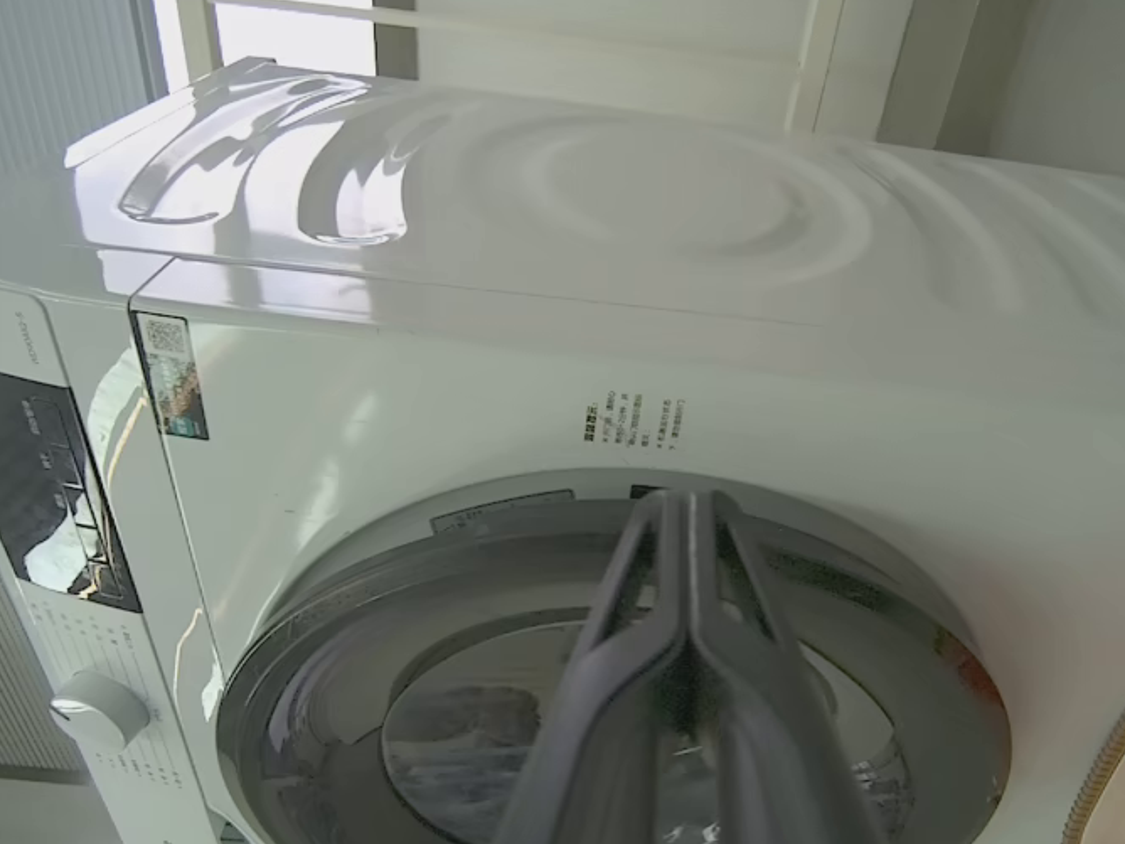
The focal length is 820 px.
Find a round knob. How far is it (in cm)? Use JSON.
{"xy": [96, 708], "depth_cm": 52.5}
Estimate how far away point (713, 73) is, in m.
1.167
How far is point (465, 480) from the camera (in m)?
0.418
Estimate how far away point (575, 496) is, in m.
0.397
